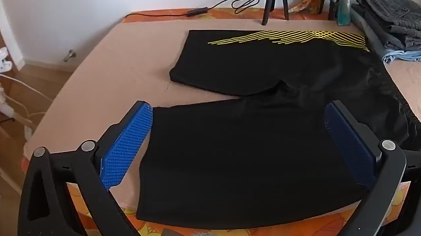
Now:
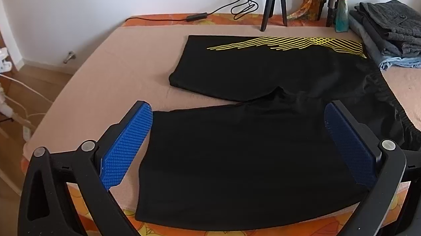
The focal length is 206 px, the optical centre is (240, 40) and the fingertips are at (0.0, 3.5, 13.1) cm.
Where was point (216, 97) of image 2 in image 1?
[216, 92]
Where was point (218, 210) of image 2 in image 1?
[218, 208]
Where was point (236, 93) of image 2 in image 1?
[236, 88]
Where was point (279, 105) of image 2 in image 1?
[281, 100]
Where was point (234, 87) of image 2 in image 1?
[234, 81]
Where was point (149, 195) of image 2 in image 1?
[149, 194]
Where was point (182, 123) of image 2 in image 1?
[183, 119]
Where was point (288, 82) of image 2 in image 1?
[290, 76]
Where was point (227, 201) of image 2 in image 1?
[228, 199]
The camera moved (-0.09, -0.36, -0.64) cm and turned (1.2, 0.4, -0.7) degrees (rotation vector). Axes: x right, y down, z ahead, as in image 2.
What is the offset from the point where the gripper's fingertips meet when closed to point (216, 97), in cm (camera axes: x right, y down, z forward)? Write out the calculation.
Match in image 1: (216, 92)
Lens distortion: small
Without the rotation = (216, 92) rotated by (-1.2, -0.4, 0.7) degrees = (214, 96)
Shift in x = 214 - 216 = -2 px, too small to triangulate
Depth by eye ≈ 33.7 cm
Right of the camera ≈ -4.1 cm
Down from the camera ≈ 9.7 cm
Offset = (right, down, depth) - fingertips = (-4.1, 9.7, 33.7) - (0.0, 3.5, 13.1) = (-4.1, 6.2, 20.6) cm
Between the fingers? no
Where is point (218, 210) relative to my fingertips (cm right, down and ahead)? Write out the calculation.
Match in image 1: (218, 208)
Lens distortion: too large to triangulate
Depth by eye ≈ 17.0 cm
Right of the camera ≈ -2.5 cm
Down from the camera ≈ 19.2 cm
Offset = (right, down, depth) - fingertips = (-2.5, 19.2, 17.0) - (0.0, 3.5, 13.1) = (-2.5, 15.7, 3.9) cm
Between the fingers? no
